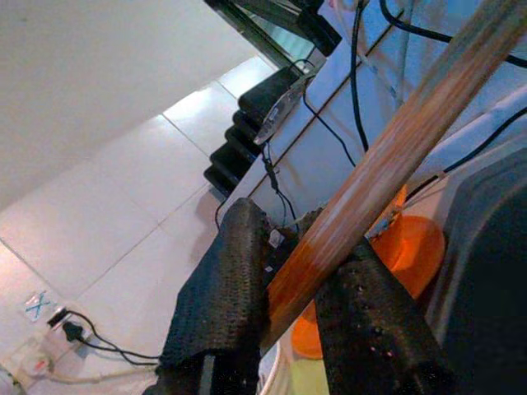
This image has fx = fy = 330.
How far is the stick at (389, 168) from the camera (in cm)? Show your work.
Real size ≈ 1.1 cm
Edges: (368, 151), (405, 181)
Size in pixels = √((405 - 368)² + (181 - 151)²) = 48 px
Distance = focal length · real size / size in pixels = 330 · 1.1 / 48 = 7.6 cm
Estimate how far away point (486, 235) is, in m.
0.314
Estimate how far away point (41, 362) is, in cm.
66.2
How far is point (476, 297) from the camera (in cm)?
28.2
